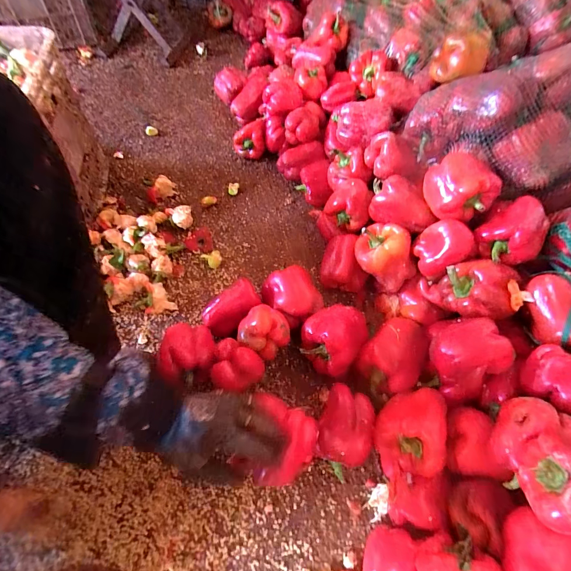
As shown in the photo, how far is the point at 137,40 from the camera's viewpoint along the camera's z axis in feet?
4.496

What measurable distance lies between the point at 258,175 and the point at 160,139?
1.060 feet

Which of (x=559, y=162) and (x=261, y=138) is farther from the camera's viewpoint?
(x=261, y=138)

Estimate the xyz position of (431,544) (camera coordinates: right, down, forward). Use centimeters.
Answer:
(17.5, 30.9, 39.1)

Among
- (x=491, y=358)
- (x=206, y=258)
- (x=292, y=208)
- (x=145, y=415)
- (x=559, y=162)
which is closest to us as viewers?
(x=145, y=415)

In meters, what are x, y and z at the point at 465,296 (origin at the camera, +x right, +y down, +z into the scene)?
(0.285, 0.017, 0.518)

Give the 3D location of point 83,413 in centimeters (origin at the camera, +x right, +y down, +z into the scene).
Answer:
(-21.9, 13.8, 35.5)

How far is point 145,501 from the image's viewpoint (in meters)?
0.471

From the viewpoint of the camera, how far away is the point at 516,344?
539 millimetres

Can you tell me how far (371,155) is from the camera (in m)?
0.680

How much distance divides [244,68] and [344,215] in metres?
0.839

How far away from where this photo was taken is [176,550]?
44.5cm

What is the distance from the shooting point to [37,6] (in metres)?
1.139

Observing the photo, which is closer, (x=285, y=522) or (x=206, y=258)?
(x=285, y=522)

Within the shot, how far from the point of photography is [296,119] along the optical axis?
77.0 centimetres

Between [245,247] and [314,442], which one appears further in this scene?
[245,247]

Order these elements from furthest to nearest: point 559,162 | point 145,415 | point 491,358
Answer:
point 559,162 > point 491,358 > point 145,415

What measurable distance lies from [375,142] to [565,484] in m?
0.608

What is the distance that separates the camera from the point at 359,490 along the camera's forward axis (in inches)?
19.42

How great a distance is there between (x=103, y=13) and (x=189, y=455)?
6.239ft

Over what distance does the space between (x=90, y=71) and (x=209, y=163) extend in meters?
0.702

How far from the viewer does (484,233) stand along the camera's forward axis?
0.536 m

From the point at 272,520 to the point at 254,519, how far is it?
27 millimetres
